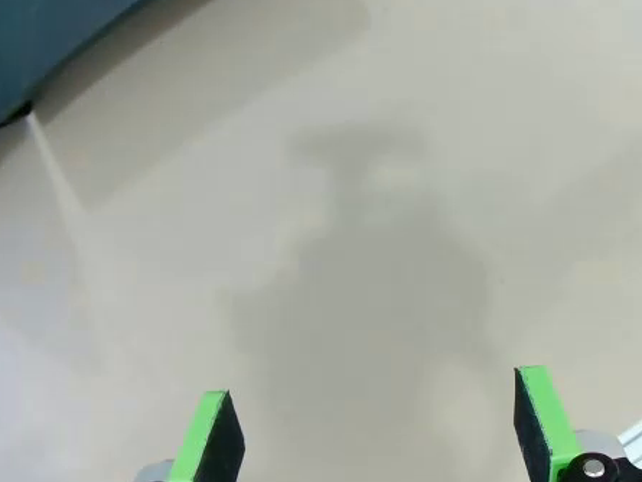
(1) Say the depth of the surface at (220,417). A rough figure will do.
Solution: approx. 126 mm
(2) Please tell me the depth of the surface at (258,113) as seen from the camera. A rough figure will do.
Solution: approx. 308 mm
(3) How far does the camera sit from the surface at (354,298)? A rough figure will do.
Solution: approx. 317 mm
